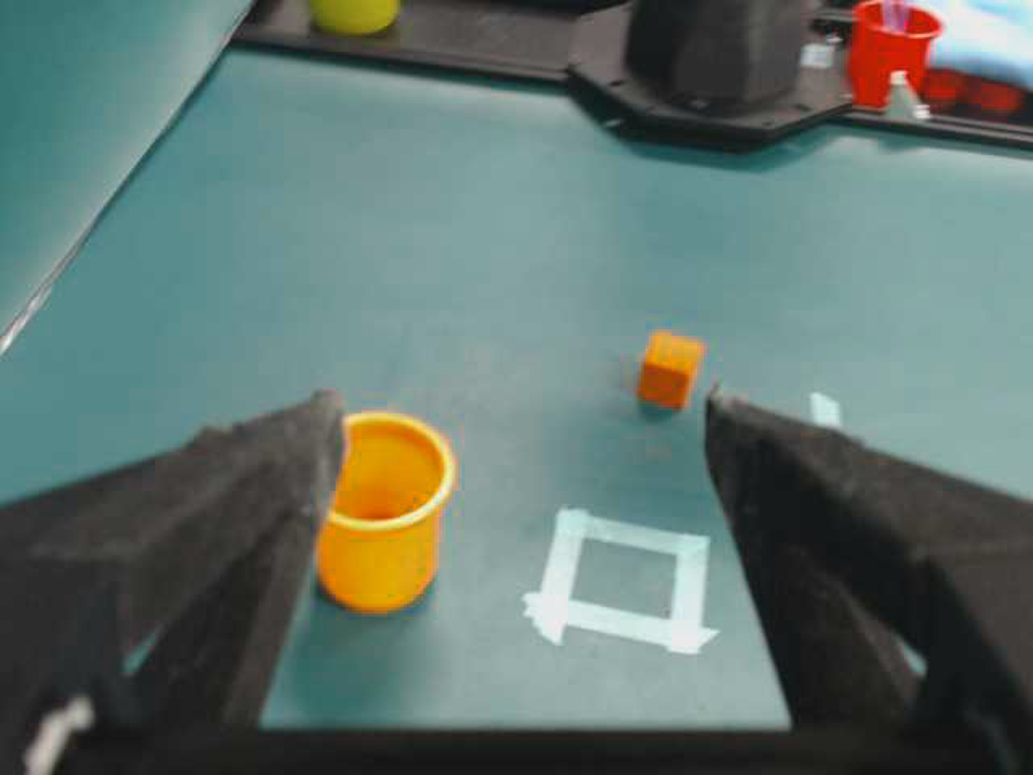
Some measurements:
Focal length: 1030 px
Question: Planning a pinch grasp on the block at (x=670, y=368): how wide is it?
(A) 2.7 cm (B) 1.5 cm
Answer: A

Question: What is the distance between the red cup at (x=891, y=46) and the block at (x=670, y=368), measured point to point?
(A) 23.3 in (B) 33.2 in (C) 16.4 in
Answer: C

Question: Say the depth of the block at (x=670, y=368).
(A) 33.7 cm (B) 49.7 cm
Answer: B

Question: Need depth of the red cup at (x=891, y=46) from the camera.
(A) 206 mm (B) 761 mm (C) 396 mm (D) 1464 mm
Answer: B

